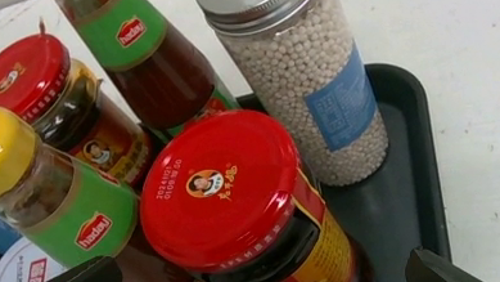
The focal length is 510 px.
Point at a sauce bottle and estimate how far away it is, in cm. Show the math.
Position in the image: (161, 72)
Edges: (93, 53), (153, 6)
Apparent size = √((153 - 93)² + (53 - 6)²) = 76 px
True size ≈ 3.8 cm
Depth = focal length · true size / apparent size = 510 · 3.8 / 76 = 25.5 cm
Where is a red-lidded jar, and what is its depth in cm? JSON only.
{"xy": [234, 210], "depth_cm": 17.8}
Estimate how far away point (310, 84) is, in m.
0.24
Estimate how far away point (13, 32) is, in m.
0.60
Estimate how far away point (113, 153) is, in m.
0.32
